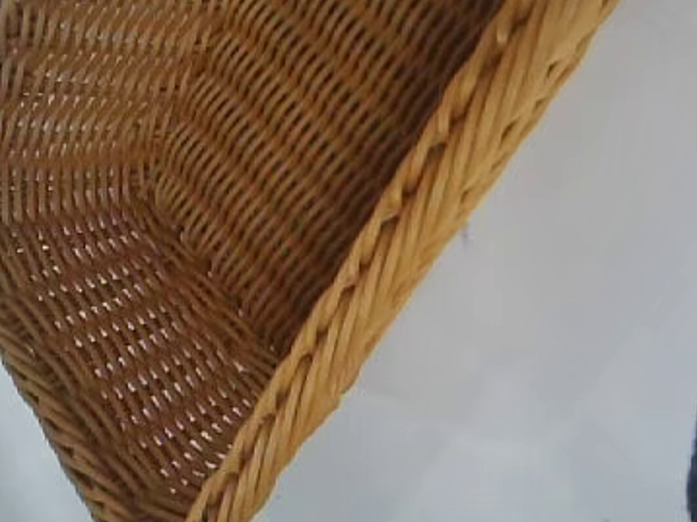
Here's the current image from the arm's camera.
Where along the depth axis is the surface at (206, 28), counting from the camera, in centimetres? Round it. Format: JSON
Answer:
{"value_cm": 36}
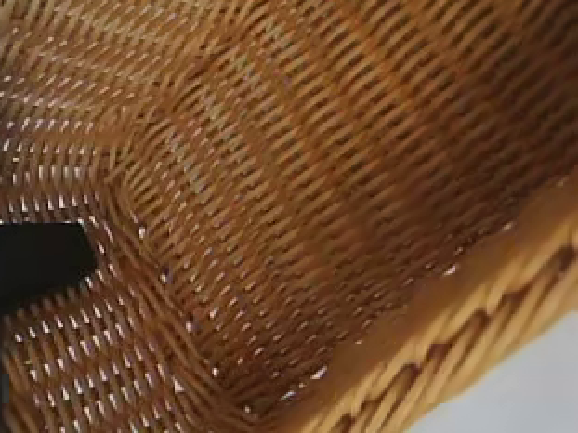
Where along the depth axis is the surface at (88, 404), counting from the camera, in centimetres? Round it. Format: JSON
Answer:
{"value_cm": 34}
